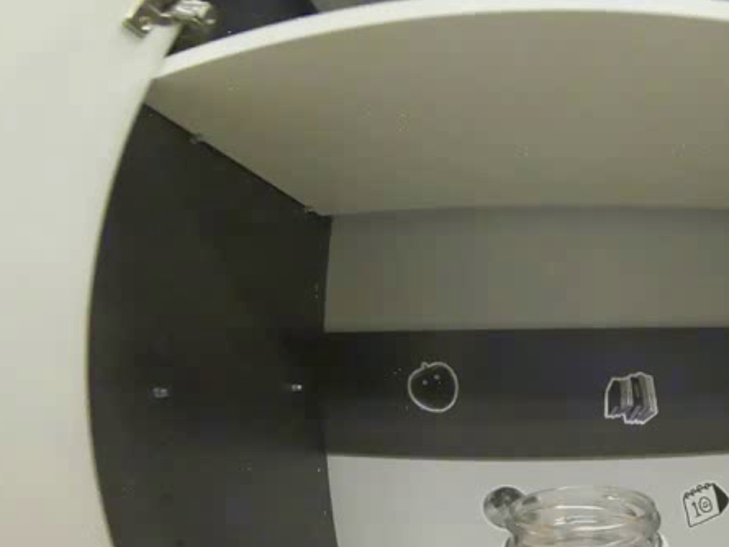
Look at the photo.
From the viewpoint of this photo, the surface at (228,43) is 23.5 centimeters away.
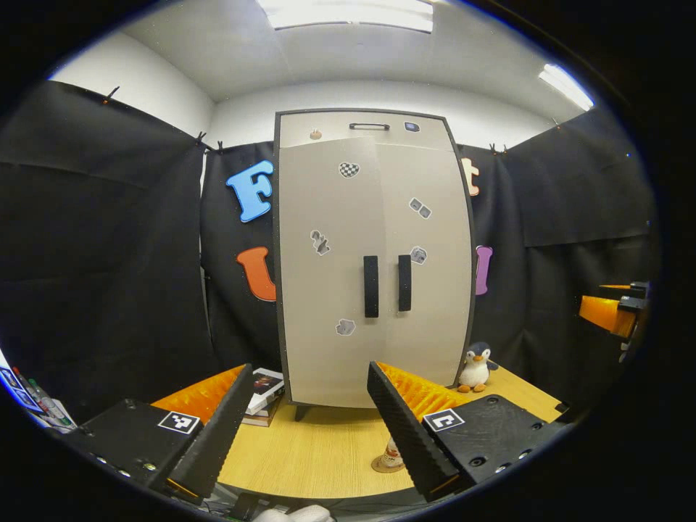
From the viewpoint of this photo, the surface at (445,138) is 57.3 centimeters away.
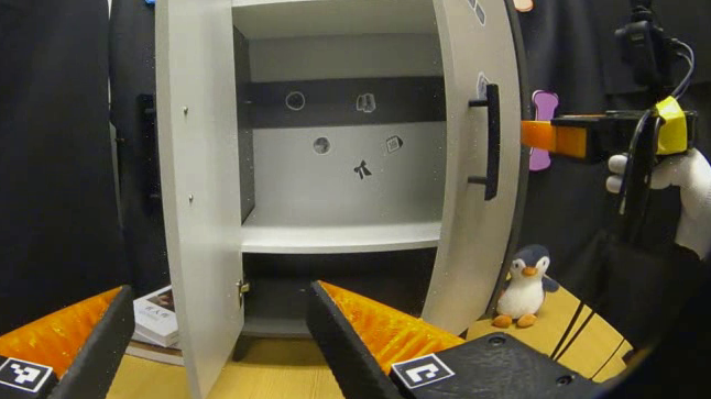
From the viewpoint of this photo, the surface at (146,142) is 96.5 centimeters away.
